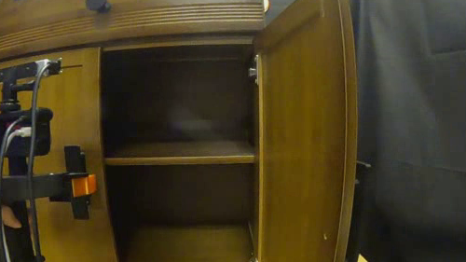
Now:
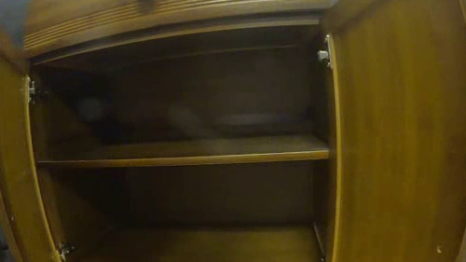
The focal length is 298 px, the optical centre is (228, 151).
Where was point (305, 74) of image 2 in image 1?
[244, 85]
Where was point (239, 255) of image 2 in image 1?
[181, 250]
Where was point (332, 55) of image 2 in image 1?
[259, 73]
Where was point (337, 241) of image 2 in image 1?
[261, 236]
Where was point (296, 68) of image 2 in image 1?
[238, 79]
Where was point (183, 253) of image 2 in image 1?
[129, 247]
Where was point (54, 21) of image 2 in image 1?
[18, 27]
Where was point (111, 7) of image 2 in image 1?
[70, 19]
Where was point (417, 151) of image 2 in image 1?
[311, 157]
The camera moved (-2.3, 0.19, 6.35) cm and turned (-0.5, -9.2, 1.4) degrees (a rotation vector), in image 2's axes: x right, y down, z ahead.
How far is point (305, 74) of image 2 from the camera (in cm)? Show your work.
In image 1: (244, 85)
Lens distortion: too large to triangulate
Estimated depth ≈ 68.4 cm
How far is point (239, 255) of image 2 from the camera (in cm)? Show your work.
In image 1: (181, 250)
Lens distortion: too large to triangulate
Estimated depth ≈ 63.6 cm
